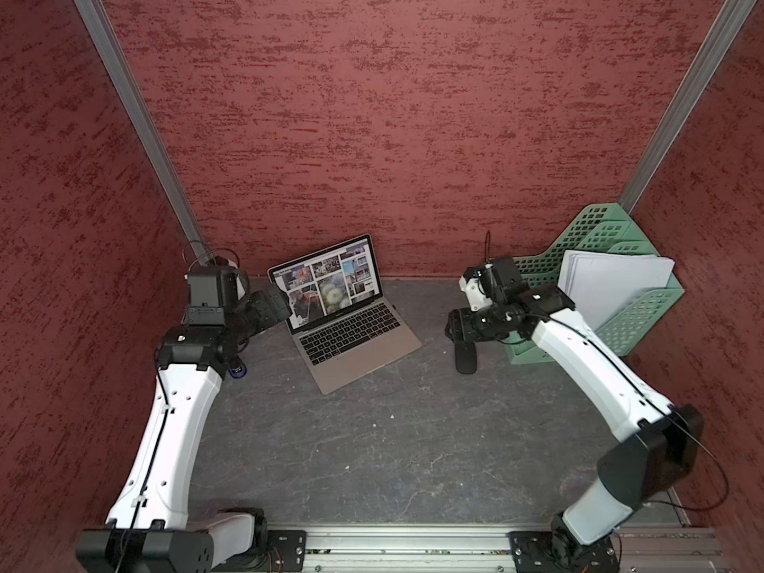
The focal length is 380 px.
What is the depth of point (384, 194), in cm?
103.0
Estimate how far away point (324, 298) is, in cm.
108.2
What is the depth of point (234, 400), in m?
0.966
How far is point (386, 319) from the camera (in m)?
1.123
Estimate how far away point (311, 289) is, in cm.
105.4
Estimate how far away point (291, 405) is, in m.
0.960
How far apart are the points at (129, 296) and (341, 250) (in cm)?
51.2
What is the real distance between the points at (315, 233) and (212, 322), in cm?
65.2
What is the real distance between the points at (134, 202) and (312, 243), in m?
0.453
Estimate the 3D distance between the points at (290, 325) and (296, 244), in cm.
26.7
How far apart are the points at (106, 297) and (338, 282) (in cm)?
53.8
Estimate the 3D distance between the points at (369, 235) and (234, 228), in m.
0.400
